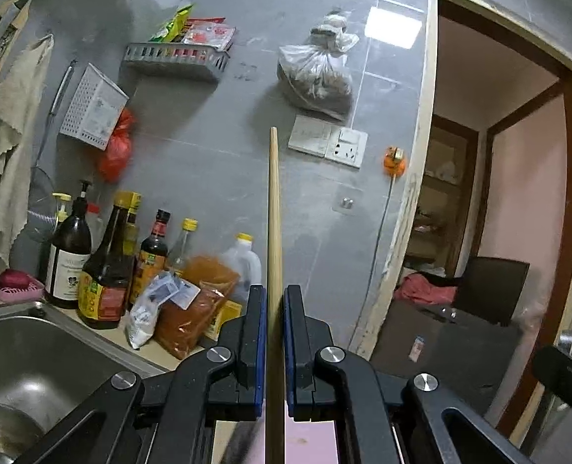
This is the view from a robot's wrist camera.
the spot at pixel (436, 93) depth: 186.0 centimeters
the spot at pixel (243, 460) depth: 30.0 centimeters
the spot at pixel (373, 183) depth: 67.2 centimeters
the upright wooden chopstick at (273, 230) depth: 15.2 centimeters
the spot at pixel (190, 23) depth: 63.8 centimeters
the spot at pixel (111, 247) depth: 50.2 centimeters
